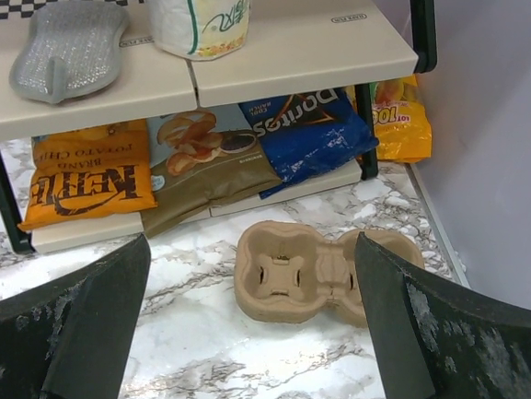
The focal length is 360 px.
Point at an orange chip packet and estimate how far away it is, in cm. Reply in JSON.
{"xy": [92, 173], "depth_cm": 47.2}
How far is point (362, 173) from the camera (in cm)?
56.1
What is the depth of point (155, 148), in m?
0.525
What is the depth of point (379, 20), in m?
0.405
